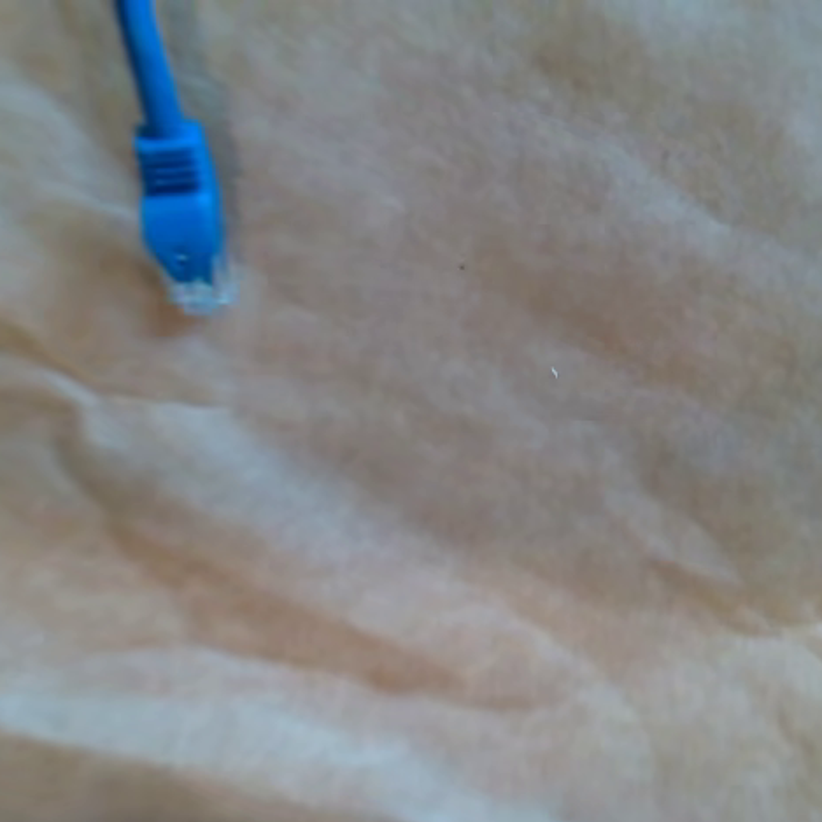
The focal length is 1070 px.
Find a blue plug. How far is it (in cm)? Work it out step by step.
Pixel: (183, 211)
Edge pixels: (139, 159), (208, 151)
Size in the image = sqrt((208 - 139)^2 + (159 - 151)^2) = 69 px
Real size: about 1.3 cm
Distance = focal length * real size / size in the image = 1070 * 1.3 / 69 = 20.2 cm
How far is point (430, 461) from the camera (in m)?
0.240
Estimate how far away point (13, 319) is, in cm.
21.7
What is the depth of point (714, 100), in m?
0.219
